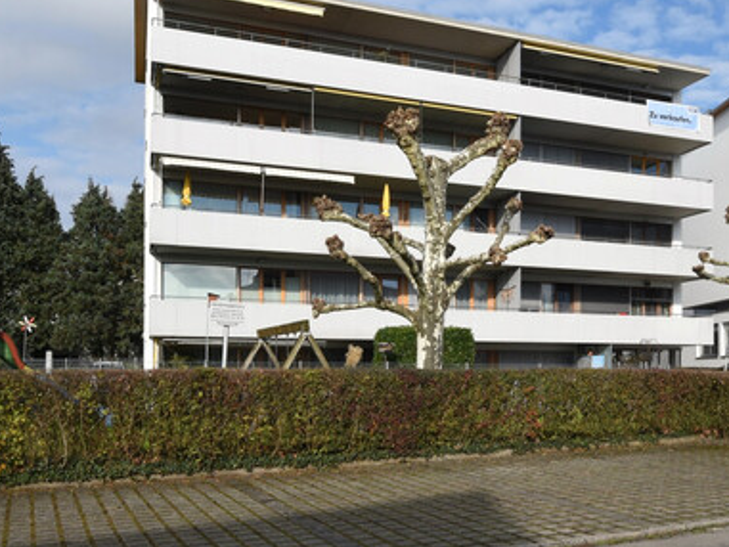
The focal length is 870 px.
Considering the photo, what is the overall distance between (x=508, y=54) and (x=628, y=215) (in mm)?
9285

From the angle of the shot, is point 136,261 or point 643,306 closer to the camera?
point 643,306

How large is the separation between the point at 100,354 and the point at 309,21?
2969 centimetres

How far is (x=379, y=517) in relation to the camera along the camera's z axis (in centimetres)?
880

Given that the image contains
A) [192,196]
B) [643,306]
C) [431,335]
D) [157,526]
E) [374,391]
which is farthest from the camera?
[643,306]

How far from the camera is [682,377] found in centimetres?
1596

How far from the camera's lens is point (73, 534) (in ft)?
26.3

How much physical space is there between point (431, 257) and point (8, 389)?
23.0ft

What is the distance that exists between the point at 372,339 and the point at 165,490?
74.8ft

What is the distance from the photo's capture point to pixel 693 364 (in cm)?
4286

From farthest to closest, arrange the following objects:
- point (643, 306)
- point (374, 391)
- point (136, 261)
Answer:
point (136, 261), point (643, 306), point (374, 391)

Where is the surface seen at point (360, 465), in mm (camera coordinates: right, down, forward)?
(-51, 2683, 12253)

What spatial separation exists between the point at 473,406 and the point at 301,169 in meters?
20.0

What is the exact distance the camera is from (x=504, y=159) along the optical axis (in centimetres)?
1485

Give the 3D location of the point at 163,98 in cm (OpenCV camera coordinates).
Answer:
(-750, -654, 3259)

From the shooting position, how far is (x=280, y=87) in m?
31.5

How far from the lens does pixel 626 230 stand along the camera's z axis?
39.4 m

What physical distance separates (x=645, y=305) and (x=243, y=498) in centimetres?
3247

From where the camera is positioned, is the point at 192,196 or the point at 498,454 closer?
the point at 498,454

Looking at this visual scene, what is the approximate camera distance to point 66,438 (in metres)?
10.6

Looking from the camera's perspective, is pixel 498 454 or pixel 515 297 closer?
pixel 498 454

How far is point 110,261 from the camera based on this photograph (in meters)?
55.9

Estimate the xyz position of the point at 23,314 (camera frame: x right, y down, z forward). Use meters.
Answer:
(-20.65, 2.48, 53.55)
